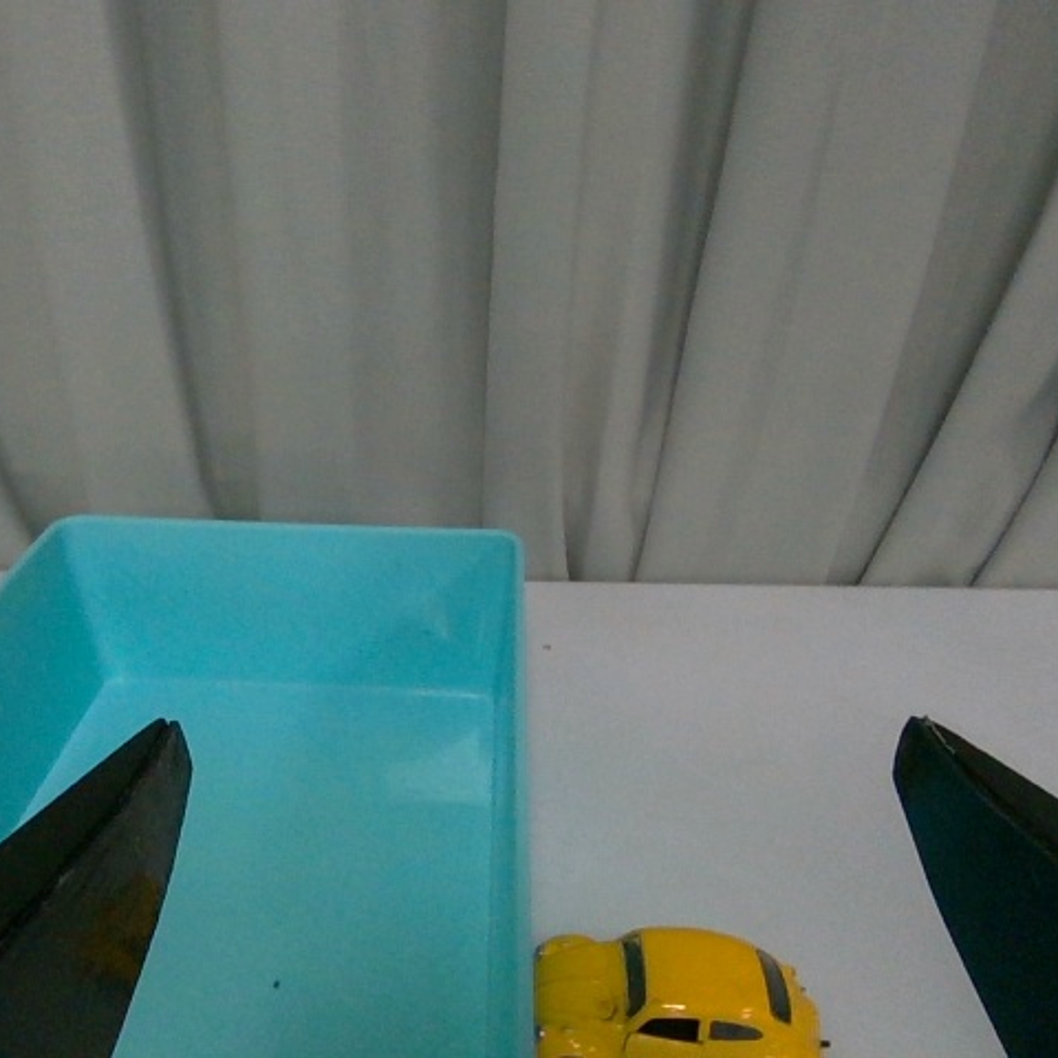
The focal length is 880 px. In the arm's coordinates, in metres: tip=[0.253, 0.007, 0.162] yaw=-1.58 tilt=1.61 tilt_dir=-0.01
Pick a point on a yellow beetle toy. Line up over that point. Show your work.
Yellow beetle toy: pixel (679, 992)
Spot straight below the gripper: below the image
Offset right in the image ≈ 0.075 m
Offset up in the image ≈ 0.116 m
Image right, in the arm's axes = (cos(yaw), sin(yaw)) = (cos(-1.58), sin(-1.58)) = (-0.009, -1.000)
Image up, in the arm's axes = (-sin(yaw), cos(yaw)) = (1.000, -0.009)
Move = offset right × image right + offset up × image up = 0.075 × (-0.009, -1.000) + 0.116 × (1.000, -0.009) = (0.115, -0.076) m
Target = tip + move = (0.253, 0.007) + (0.115, -0.076) = (0.368, -0.069) m
Distance to move = √(0.115² + (-0.076)²) = 0.138 m
Lined up before the move (within 0.02 m)? 0.138 ≥ 0.02, so no
